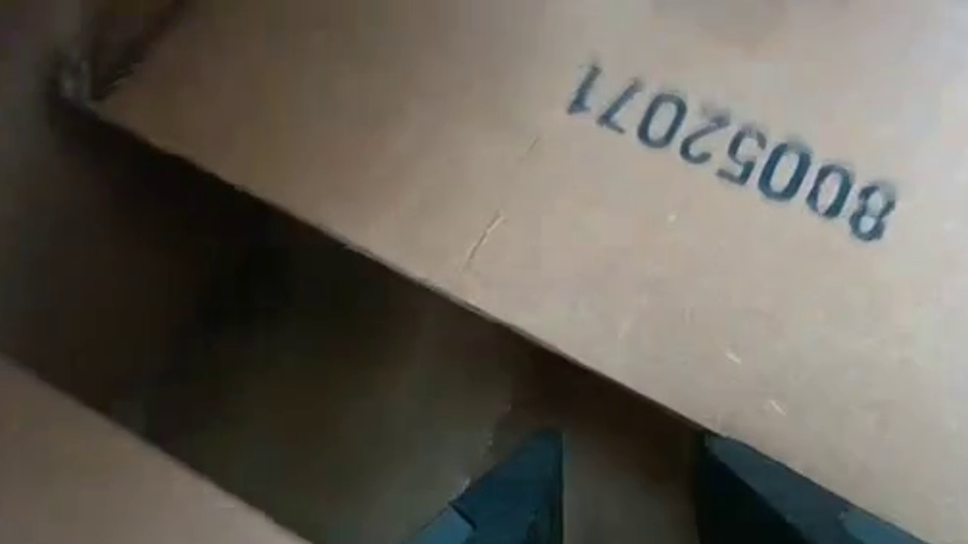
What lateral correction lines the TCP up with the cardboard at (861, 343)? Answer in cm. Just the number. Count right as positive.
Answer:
+3.8
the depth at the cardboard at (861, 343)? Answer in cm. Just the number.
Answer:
10.5
